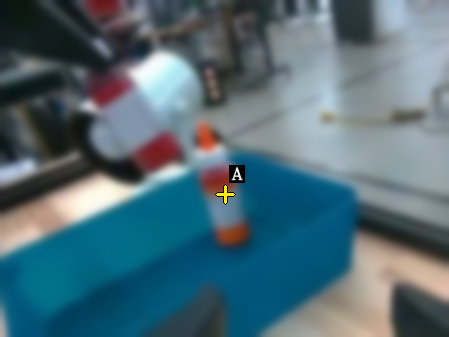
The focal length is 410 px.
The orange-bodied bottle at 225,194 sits 38 cm from the camera.
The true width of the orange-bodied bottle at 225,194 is 3 cm.
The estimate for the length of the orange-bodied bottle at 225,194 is 12 cm.
